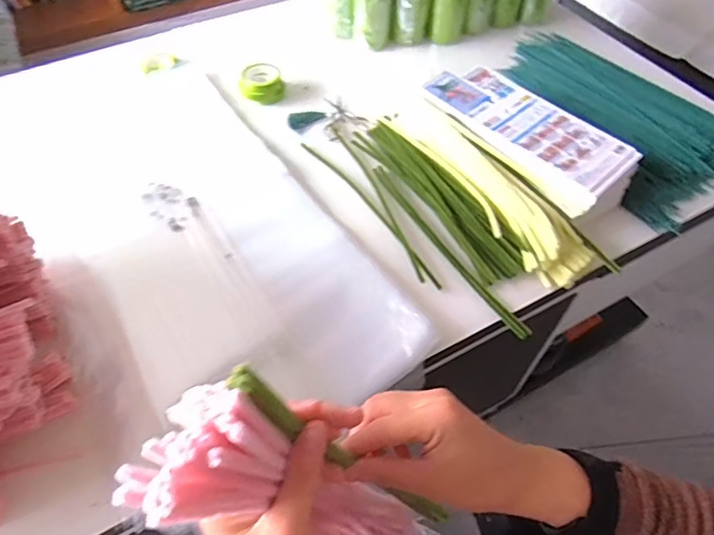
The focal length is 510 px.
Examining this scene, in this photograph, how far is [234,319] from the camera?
534 millimetres

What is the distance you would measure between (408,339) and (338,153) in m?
0.31

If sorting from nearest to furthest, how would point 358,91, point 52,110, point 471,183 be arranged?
point 471,183 < point 52,110 < point 358,91

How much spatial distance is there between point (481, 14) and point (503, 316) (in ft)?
2.00

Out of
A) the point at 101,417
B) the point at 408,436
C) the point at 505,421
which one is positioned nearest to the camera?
the point at 408,436

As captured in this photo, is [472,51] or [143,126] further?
[472,51]

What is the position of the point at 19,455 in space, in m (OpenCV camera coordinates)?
(-0.304, 0.170, 0.456)

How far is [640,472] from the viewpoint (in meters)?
0.34

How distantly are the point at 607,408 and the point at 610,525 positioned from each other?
0.88 meters

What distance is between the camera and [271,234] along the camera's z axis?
61.7 cm

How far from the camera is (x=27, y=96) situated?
0.75m

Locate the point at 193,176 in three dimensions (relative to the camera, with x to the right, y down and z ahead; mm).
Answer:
(-218, -121, 672)

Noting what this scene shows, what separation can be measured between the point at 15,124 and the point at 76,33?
5.518 ft

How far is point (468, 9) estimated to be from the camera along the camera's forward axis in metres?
0.88

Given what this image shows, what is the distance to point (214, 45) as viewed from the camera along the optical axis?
870 millimetres

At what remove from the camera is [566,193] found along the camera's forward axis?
0.61m

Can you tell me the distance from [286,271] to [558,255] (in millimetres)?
308

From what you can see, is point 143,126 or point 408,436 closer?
point 408,436

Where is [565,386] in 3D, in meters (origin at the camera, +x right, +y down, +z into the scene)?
(0.453, 0.259, 1.099)

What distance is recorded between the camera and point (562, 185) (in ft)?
2.00

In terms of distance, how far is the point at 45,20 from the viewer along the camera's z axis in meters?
2.06

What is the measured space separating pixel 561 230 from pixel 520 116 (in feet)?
0.61
